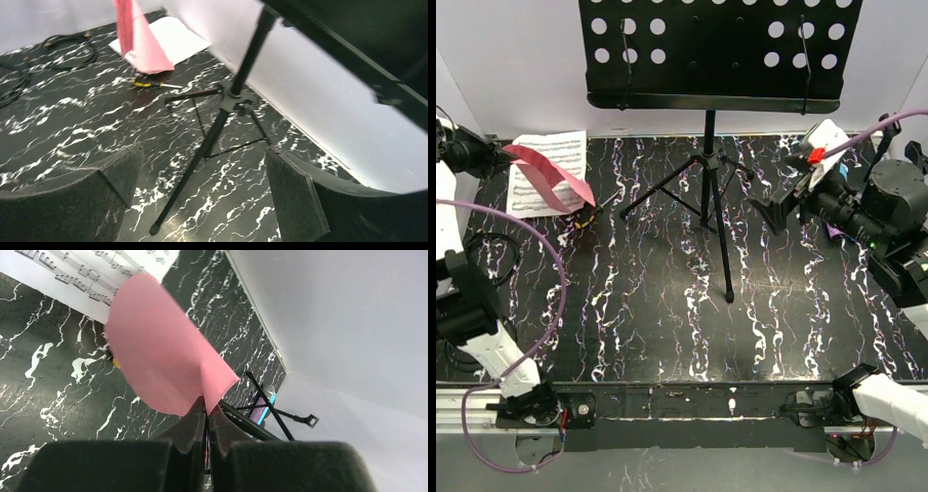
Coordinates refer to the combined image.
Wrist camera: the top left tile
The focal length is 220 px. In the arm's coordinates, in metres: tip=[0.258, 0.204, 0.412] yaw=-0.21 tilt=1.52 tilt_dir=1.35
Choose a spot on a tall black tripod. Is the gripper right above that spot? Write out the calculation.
Tall black tripod: at (222, 117)
Spot straight below the gripper: (171, 241)
Gap right in the picture ≈ 0.056 m
Gap up in the picture ≈ 0.153 m
Picture right, in the arm's axes = (cos(yaw), sin(yaw)) = (cos(-0.21), sin(-0.21)) = (0.978, -0.208)
Picture up, in the arm's axes = (-sin(yaw), cos(yaw)) = (0.208, 0.978)
Move = gap right × picture right + gap up × picture up = 0.056 × (0.978, -0.208) + 0.153 × (0.208, 0.978) = (0.087, 0.138) m
New position = tip + move = (0.258, 0.204) + (0.087, 0.138) = (0.345, 0.342) m
Length of the move = √(0.087² + 0.138²) = 0.163 m
Lined up (within 0.02 m)? 0.163 ≥ 0.02, so no
